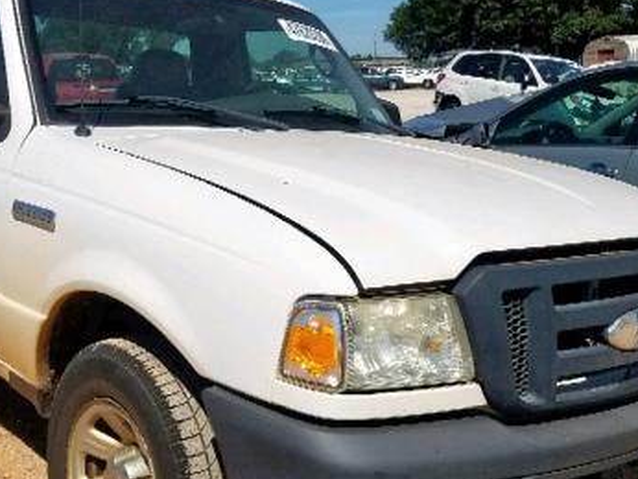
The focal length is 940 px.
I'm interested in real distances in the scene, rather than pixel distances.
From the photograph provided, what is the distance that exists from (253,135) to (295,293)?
3.84ft

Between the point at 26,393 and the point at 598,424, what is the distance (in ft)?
5.94

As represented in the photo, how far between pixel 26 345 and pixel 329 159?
1.10m

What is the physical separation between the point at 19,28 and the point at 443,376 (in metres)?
1.90

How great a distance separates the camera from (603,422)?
228 cm

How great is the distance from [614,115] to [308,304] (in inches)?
163

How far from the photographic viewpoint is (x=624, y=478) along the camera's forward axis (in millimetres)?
2510

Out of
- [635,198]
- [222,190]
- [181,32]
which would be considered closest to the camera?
[222,190]

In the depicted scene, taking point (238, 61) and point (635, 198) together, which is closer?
point (635, 198)

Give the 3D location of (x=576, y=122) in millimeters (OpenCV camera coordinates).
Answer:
(1573, -715, 5891)

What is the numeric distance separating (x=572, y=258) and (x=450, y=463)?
0.60 m

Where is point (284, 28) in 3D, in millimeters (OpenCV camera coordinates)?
(-139, -846, 3806)

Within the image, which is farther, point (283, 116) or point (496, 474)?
point (283, 116)

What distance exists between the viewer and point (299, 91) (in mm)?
3652

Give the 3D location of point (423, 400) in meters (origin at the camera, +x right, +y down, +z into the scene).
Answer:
(0.22, 0.35, 2.04)

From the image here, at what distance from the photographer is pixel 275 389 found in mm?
2021

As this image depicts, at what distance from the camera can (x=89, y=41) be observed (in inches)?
125

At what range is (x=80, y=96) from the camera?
3.05 meters

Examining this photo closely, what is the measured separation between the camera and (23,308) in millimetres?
2838

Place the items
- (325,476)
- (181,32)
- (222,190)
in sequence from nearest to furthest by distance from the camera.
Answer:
1. (325,476)
2. (222,190)
3. (181,32)

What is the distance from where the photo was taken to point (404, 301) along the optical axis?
2.08 m

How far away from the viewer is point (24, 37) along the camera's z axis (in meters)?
3.07

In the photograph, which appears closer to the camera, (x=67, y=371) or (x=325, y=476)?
(x=325, y=476)
